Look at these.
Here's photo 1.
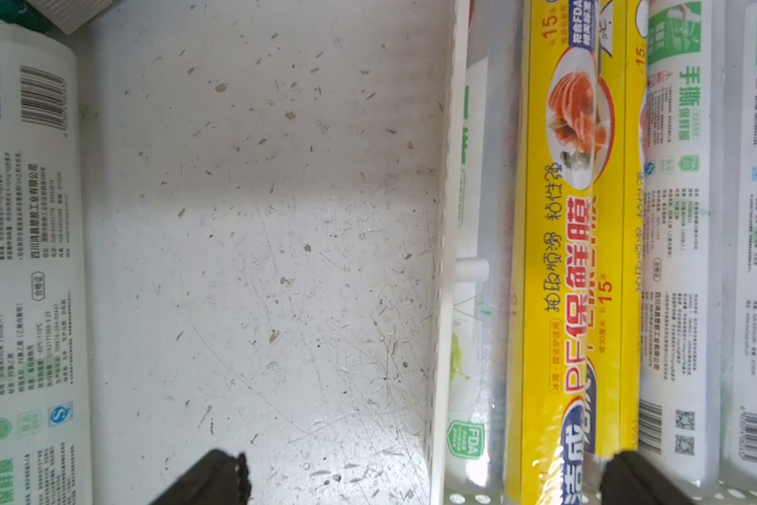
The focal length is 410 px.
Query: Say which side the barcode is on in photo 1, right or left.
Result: left
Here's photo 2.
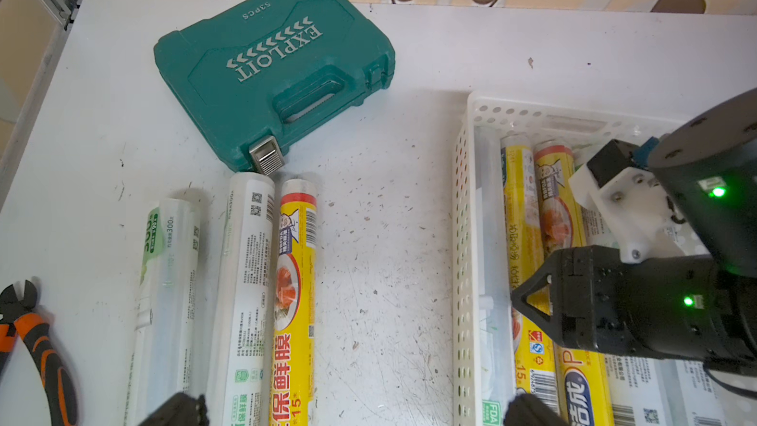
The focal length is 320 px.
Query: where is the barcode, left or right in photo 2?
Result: right
